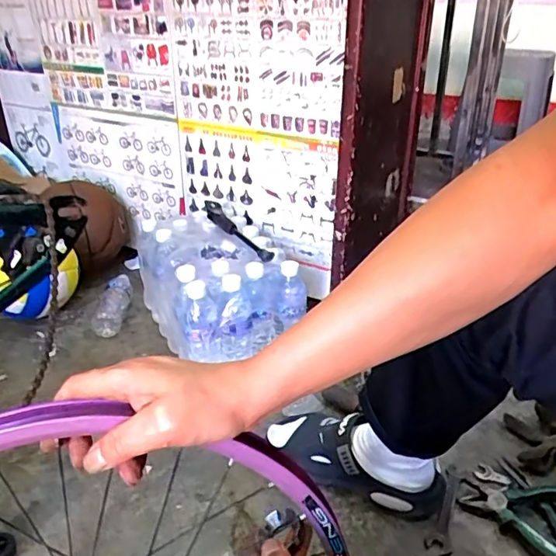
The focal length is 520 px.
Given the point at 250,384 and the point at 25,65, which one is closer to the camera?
the point at 250,384

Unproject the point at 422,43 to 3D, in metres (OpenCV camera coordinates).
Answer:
(0.330, -0.538, 1.196)

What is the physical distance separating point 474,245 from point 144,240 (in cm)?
90.2

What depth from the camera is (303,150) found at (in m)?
1.072

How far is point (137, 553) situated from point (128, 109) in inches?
36.76

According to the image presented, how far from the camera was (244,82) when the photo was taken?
105.7 centimetres

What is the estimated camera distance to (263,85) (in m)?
1.041

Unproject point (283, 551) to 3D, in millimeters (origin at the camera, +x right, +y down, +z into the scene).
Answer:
(4, 200, 381)

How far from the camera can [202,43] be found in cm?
104.3

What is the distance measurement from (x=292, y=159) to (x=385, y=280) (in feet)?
2.575

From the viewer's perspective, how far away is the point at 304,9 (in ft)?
3.064

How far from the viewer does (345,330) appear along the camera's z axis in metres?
0.359

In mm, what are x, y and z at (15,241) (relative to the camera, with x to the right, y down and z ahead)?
(-342, -48, 679)

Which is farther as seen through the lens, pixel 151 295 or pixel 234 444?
pixel 151 295

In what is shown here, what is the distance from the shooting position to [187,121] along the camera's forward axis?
1.176 metres

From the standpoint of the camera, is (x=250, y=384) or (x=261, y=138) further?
(x=261, y=138)

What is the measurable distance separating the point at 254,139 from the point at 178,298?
386mm

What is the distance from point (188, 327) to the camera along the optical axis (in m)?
0.904

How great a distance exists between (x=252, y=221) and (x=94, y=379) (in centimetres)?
87.9

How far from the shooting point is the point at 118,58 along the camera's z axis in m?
1.145

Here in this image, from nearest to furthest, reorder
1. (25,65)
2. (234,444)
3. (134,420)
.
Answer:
1. (134,420)
2. (234,444)
3. (25,65)

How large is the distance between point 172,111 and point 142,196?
0.832 ft

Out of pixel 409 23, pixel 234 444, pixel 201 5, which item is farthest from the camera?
pixel 409 23
